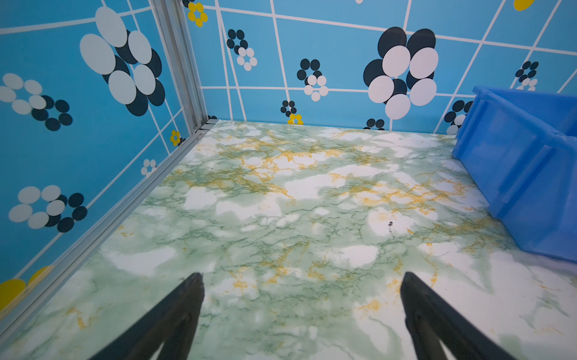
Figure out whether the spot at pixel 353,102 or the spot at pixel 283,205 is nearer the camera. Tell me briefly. The spot at pixel 283,205.
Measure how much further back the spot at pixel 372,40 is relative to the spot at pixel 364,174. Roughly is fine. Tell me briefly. 73 mm.
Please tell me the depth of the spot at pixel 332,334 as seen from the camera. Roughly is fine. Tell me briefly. Approximately 165 mm.
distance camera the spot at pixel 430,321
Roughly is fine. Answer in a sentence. It's 73 mm away.
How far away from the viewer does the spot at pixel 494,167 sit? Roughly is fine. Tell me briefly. Approximately 277 mm.
